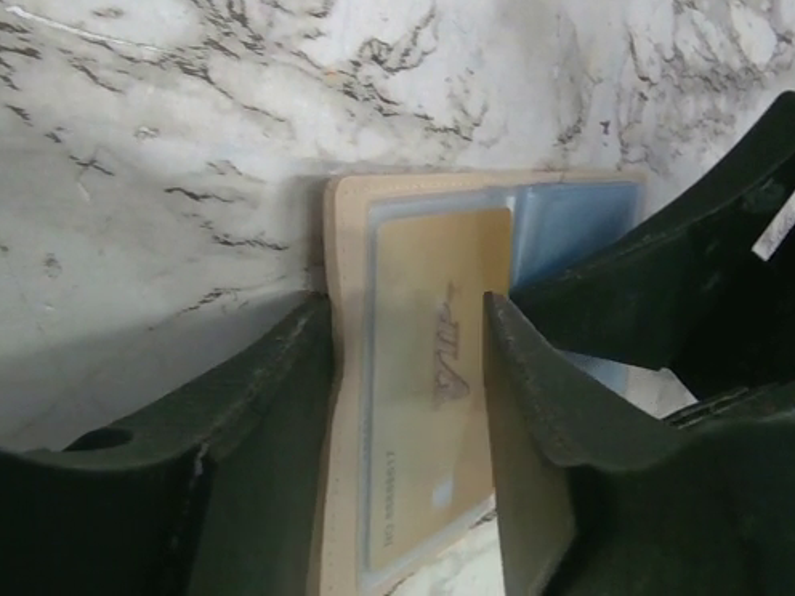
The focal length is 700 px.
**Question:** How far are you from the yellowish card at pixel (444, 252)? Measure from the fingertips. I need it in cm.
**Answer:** approx. 3 centimetres

